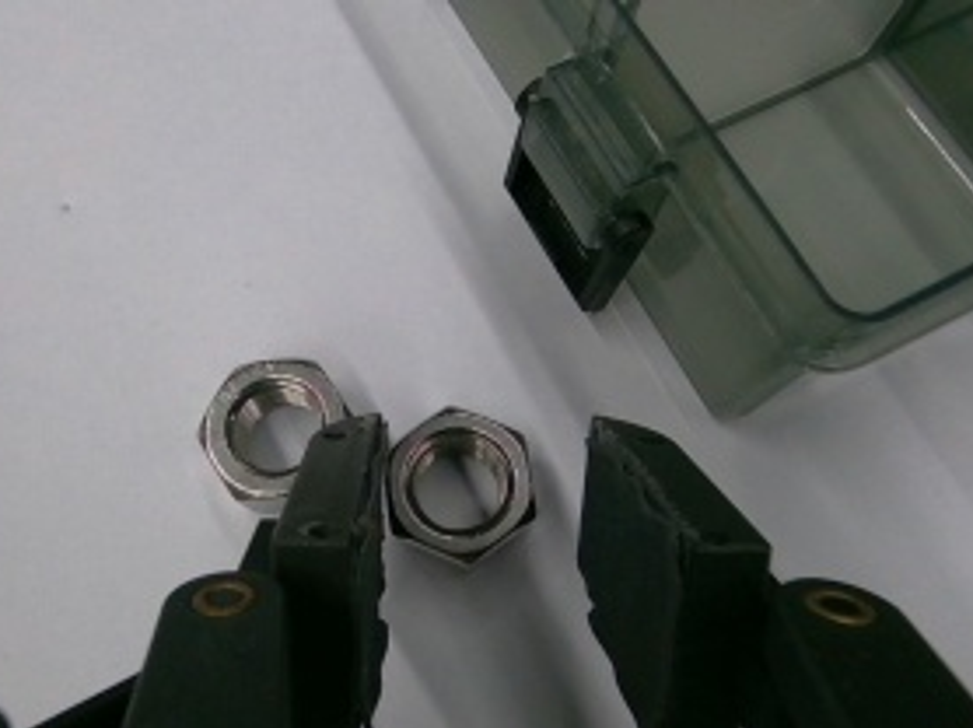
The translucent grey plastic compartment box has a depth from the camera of 12.9 centimetres.
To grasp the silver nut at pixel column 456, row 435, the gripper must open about 2.2 centimetres.
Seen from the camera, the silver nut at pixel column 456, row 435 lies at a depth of 11.2 centimetres.
